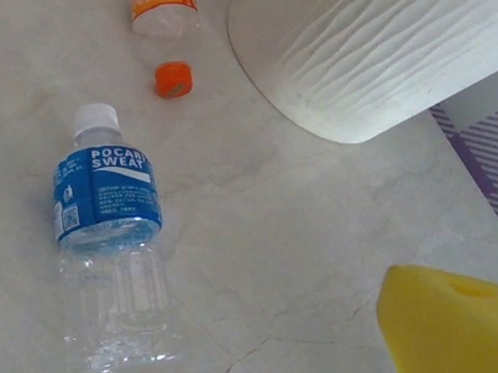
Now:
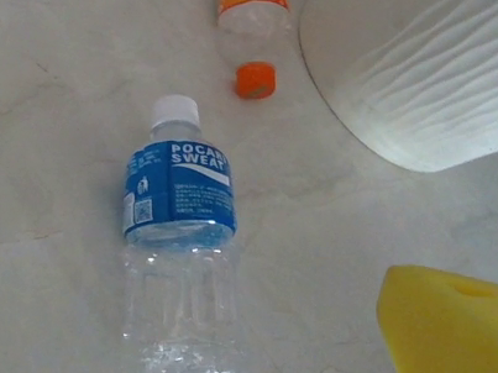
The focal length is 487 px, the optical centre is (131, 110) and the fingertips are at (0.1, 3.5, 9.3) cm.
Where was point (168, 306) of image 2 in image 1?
[102, 304]
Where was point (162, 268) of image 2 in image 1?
[94, 269]
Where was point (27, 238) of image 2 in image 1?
out of view
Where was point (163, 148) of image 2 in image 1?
[83, 156]
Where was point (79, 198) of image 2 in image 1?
[11, 214]
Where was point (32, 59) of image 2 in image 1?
out of view
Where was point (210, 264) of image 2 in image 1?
[138, 258]
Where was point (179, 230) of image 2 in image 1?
[106, 230]
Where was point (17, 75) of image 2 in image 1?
out of view
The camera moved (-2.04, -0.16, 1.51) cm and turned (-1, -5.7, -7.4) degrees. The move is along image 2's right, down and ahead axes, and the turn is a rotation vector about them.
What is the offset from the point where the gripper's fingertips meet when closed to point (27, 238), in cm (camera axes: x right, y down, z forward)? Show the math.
Match in image 1: out of view, so can't triangulate
Depth by eye: about 26.9 cm
Right of the camera = (x - centre x) * depth / focal length = (27 - 131) * 26.9 / 487 = -5.7 cm
Down from the camera = (y - centre y) * depth / focal length = (238 - 110) * 26.9 / 487 = 7.1 cm
From the fingertips = (right, down, depth) - fingertips = (-5.7, 7.1, 26.9) - (0.1, 3.5, 9.3) = (-5.8, 3.6, 17.6) cm
Between the fingers? no
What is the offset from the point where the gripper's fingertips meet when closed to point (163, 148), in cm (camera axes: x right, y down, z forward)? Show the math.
Match in image 1: (83, 156)
Lens distortion: small
Without the rotation = (83, 156) rotated by (1, 5.7, 7.4) degrees = (127, 144)
Shift in x = 127 - 163 = -36 px
Pixels from centre = 127 - 131 = -4 px
Depth = (focal length * move right - pixels from centre * move ahead) / shift = (487 * (-2.04) - (-4) * 1.51) / (-36) = (-993.48 - (-6.04)) / (-36) = -987.44 / (-36) = 27.4 cm
Right of the camera = (x - centre x) * depth / focal length = (163 - 131) * 27.4 / 487 = 1.8 cm
Down from the camera = (y - centre y) * depth / focal length = (148 - 110) * 27.4 / 487 = 2.1 cm
From the fingertips = (right, down, depth) - fingertips = (1.8, 2.1, 27.4) - (0.1, 3.5, 9.3) = (1.7, -1.4, 18.1) cm
Between the fingers? no
